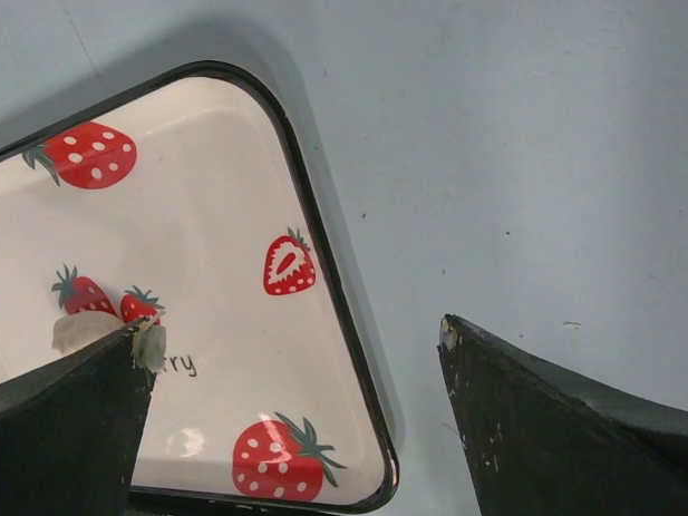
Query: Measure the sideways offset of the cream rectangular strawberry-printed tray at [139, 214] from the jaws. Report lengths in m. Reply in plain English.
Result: For the cream rectangular strawberry-printed tray: 0.094 m left.
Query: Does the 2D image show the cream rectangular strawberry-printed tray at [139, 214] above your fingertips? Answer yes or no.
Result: Yes.
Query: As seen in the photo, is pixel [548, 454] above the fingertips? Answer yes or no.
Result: No.
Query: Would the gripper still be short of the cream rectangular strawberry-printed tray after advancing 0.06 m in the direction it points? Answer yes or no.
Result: Yes.
